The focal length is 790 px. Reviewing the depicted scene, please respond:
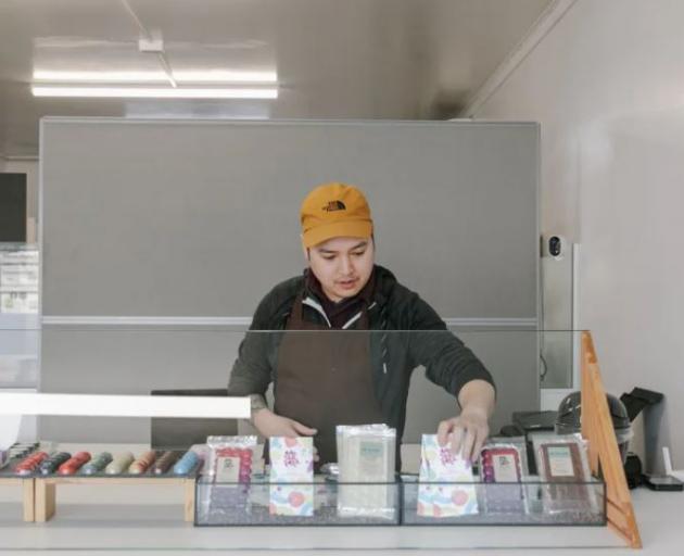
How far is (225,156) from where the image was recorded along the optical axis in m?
3.08

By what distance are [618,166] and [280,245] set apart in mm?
1350

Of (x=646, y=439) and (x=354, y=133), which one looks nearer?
(x=646, y=439)

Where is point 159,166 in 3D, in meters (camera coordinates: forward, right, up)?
(3.08, -0.71, 0.43)

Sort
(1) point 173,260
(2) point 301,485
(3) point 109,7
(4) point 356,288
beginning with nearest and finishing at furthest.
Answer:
(2) point 301,485 → (4) point 356,288 → (1) point 173,260 → (3) point 109,7

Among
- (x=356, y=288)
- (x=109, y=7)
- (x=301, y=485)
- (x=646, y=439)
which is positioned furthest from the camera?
(x=109, y=7)

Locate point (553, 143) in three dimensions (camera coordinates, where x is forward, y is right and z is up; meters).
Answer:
(4.08, 1.09, 0.69)

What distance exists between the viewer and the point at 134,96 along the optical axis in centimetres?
617

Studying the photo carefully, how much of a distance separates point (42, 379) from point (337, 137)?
6.22 ft

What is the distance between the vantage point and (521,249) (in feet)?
9.96

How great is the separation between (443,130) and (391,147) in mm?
215

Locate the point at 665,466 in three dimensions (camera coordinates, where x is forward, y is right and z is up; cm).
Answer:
(214, 88, -51)

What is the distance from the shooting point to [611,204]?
3148 millimetres

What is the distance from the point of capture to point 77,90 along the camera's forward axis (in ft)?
19.8

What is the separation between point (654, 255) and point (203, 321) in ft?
5.39

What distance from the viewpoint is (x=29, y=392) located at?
1413 mm

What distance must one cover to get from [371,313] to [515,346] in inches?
13.2

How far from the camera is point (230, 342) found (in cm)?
143

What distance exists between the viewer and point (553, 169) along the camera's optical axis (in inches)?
161

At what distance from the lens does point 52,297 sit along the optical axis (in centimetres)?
296

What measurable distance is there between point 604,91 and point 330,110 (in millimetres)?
3549

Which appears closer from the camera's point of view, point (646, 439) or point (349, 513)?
point (349, 513)
